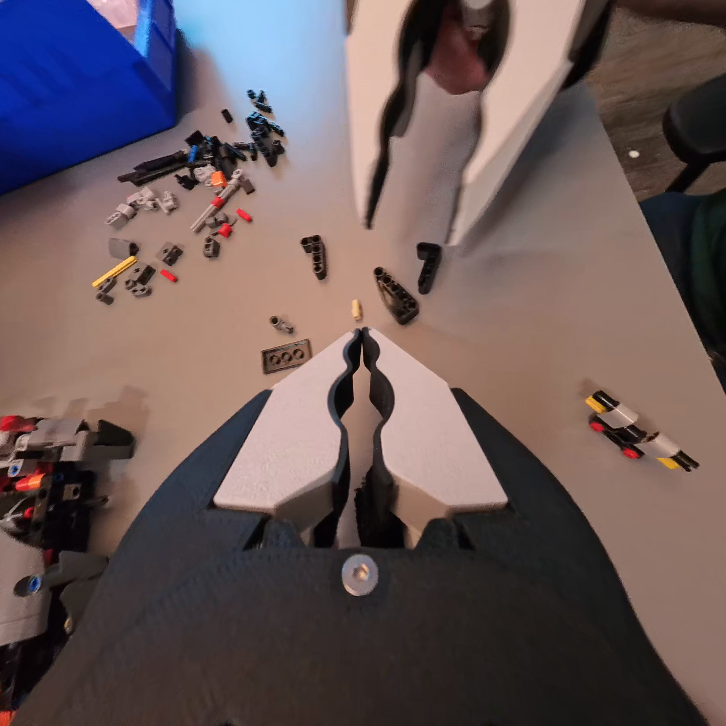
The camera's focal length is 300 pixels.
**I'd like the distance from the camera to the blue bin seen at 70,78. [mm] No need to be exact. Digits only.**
244

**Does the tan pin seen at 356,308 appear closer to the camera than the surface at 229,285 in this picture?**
Yes

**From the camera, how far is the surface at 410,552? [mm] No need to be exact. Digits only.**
52

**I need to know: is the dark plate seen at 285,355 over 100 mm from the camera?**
Yes

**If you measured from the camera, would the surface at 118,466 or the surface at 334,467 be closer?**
surface at 334,467

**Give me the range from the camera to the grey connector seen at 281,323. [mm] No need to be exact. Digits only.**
194

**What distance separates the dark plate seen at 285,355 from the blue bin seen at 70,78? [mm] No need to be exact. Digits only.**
295

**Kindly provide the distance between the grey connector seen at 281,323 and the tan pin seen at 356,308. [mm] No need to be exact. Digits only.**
49

